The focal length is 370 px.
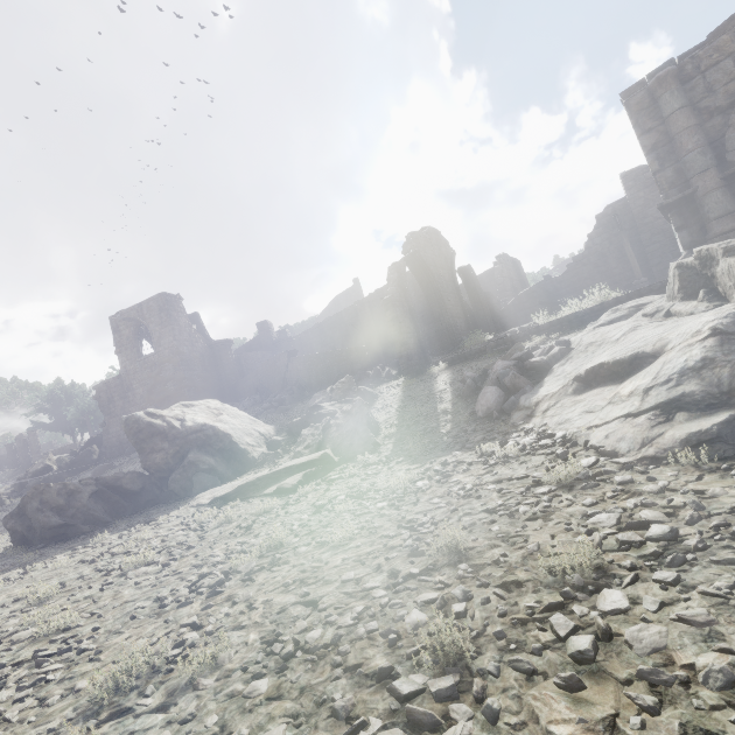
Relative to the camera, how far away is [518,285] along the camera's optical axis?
3252 centimetres

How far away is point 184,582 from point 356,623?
10.4 ft

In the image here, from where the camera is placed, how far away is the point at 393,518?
462 cm

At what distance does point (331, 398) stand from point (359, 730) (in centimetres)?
1547

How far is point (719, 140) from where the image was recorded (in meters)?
10.2

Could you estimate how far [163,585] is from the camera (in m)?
4.81

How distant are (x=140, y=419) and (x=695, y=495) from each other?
1429 centimetres

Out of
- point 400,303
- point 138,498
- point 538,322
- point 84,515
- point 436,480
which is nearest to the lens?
point 436,480

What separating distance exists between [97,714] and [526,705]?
2661mm

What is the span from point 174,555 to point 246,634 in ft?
12.8

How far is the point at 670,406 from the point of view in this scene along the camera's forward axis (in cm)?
407

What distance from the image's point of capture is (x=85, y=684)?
279 cm

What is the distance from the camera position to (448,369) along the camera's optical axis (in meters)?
15.0

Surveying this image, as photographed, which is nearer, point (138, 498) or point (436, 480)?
point (436, 480)

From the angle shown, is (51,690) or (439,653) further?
(51,690)

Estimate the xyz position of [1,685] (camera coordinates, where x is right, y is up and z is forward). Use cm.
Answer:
(-306, -266, 311)

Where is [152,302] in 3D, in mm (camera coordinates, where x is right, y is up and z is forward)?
(-17108, 5140, 29706)

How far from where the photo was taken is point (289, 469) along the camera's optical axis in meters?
9.94

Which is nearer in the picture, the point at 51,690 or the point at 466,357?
the point at 51,690

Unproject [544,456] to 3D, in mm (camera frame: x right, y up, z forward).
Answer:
(2339, -1182, 4934)

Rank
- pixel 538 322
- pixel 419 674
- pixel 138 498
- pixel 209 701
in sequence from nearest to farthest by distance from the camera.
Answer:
pixel 419 674
pixel 209 701
pixel 138 498
pixel 538 322

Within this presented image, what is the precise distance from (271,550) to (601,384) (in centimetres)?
570

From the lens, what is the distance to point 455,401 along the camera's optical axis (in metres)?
10.9
